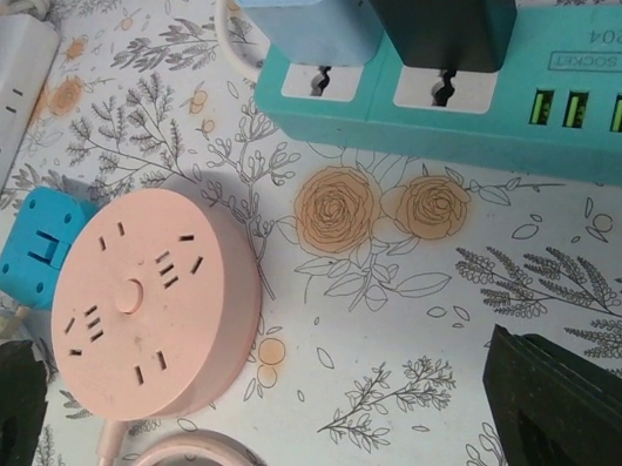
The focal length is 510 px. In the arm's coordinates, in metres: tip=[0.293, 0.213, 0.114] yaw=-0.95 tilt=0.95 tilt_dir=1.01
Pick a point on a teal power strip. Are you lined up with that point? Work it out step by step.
Teal power strip: at (603, 107)
Where the gripper would land if lowered straight down: (415, 386)
Offset right in the image ≈ 0.073 m
Offset up in the image ≈ 0.076 m
Image right, in the arm's axes = (cos(yaw), sin(yaw)) = (cos(-0.95), sin(-0.95)) = (0.582, -0.813)
Image up, in the arm's axes = (-sin(yaw), cos(yaw)) = (0.813, 0.582)
Move = offset right × image right + offset up × image up = 0.073 × (0.582, -0.813) + 0.076 × (0.813, 0.582) = (0.104, -0.015) m
Target = tip + move = (0.293, 0.213) + (0.104, -0.015) = (0.397, 0.198) m
Distance to move = √(0.104² + (-0.015)²) = 0.105 m
Lined up (within 0.02 m)? 0.105 ≥ 0.02, so no
